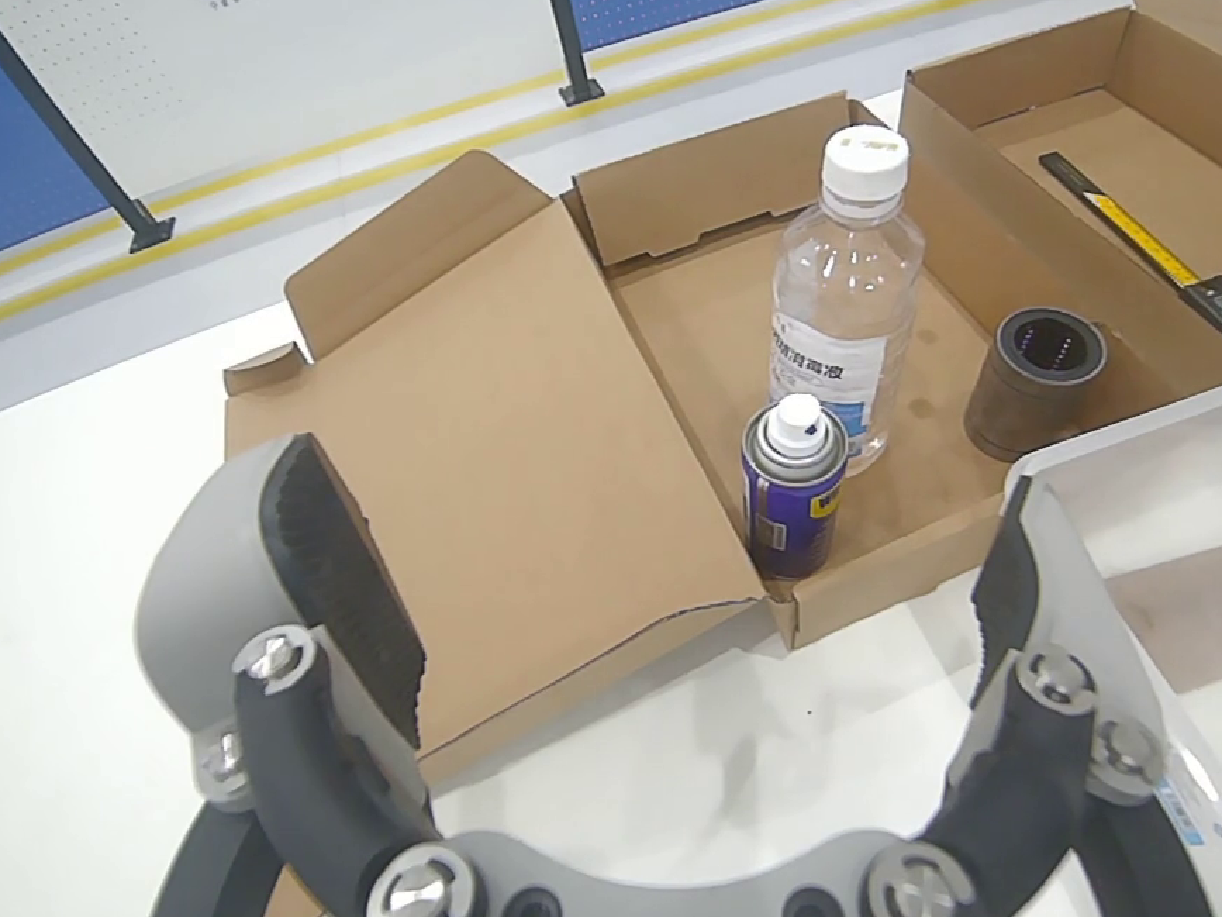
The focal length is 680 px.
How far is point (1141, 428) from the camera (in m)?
0.270
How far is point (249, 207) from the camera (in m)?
2.066
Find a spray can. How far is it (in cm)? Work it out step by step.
Pixel: (791, 502)
Opposite edges: (744, 488), (841, 488)
Apparent size = 841 − 744 = 97 px
Physical size ≈ 4.0 cm
Depth = focal length × physical size / apparent size = 680 × 4.0 / 97 = 28.0 cm
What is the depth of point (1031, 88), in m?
0.527
